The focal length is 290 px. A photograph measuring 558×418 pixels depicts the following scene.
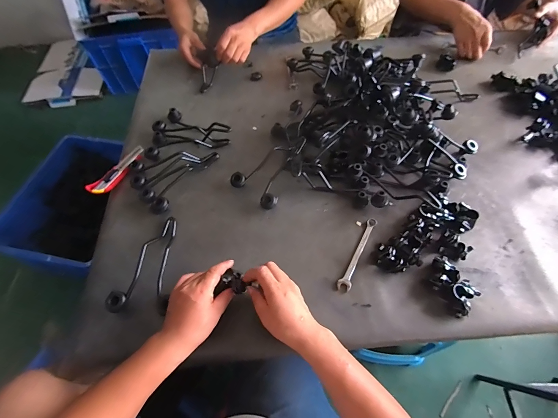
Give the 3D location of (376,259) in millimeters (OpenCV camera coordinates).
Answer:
(188, 98, 549)

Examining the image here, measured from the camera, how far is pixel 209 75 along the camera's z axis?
33.37 inches

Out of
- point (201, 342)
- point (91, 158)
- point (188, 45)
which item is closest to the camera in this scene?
point (201, 342)

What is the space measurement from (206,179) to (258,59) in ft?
1.621

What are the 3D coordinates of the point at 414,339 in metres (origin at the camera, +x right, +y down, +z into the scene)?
(0.231, 0.222, 0.487)

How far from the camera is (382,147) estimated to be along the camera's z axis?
65.3 cm

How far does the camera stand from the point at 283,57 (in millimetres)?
900

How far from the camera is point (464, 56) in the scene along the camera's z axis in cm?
87.2

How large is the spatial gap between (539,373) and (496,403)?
0.629 feet

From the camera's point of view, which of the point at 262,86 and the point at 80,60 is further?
the point at 80,60

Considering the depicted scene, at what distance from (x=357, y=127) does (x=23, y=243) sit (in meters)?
1.356

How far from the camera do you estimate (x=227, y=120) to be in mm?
766

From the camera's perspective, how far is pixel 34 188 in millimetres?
1171

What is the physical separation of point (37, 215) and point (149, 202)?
3.031 ft

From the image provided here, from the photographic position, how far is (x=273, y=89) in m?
0.830

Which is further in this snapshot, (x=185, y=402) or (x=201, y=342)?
(x=185, y=402)

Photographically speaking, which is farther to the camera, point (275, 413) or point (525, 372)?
point (525, 372)

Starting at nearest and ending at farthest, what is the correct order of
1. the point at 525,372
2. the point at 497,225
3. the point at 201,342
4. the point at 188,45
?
the point at 201,342 → the point at 497,225 → the point at 188,45 → the point at 525,372

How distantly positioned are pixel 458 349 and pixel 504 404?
8.78 inches

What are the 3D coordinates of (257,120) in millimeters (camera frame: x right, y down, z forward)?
(-59, -238, 769)

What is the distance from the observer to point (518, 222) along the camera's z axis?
581 millimetres

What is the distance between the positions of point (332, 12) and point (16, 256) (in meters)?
2.017

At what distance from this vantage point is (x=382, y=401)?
1.244ft
